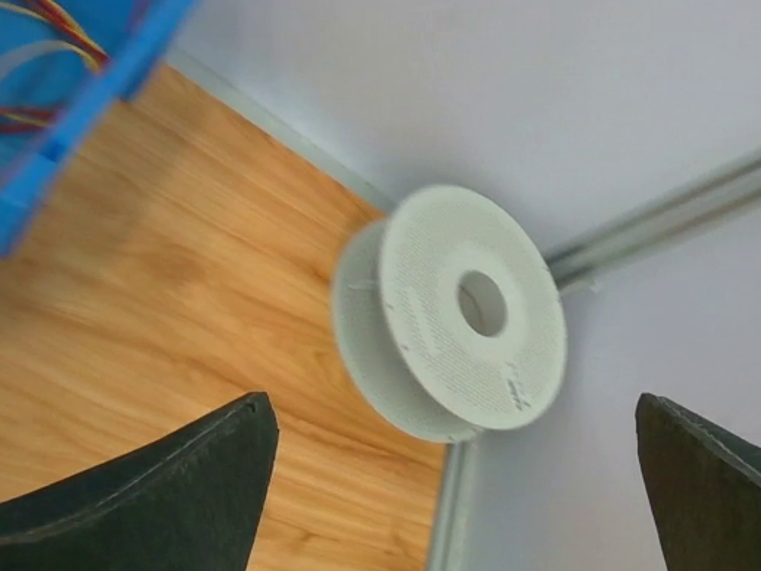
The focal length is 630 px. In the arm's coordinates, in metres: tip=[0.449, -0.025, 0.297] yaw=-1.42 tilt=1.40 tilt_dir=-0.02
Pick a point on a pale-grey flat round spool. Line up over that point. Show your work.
Pale-grey flat round spool: at (462, 316)
Where the gripper would land: (96, 538)
Offset right in the image ≈ 0.198 m
Offset up in the image ≈ 0.175 m
Image right, in the arm's axes = (cos(yaw), sin(yaw)) = (cos(-1.42), sin(-1.42)) = (0.150, -0.989)
Image up, in the arm's axes = (-sin(yaw), cos(yaw)) = (0.989, 0.150)
Move = offset right × image right + offset up × image up = 0.198 × (0.150, -0.989) + 0.175 × (0.989, 0.150) = (0.203, -0.170) m
New position = tip + move = (0.449, -0.025) + (0.203, -0.170) = (0.652, -0.195) m
Length of the move = √(0.203² + (-0.170)²) = 0.265 m
Lined up already (within 0.02 m)? 0.265 ≥ 0.02, so no
